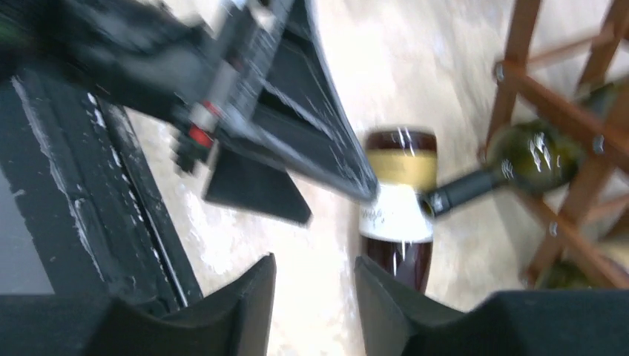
> To come in line with the gripper, should the label be moved right or left in this photo?
left
> right or left: where does the label have to go to get to the wine rack at column 601, row 136?
right
> which direction does the label need to be dragged to reach the wine bottle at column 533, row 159, right or left?
right
> From the label, is the wine rack at column 601, row 136 down or up in the frame?
up
> Toward the label in the image: is the wine bottle moved up or down?
down
> Is advancing the gripper 5.8 cm enough to take its fingertips past the wine rack at column 601, row 136? Return a boolean.
False
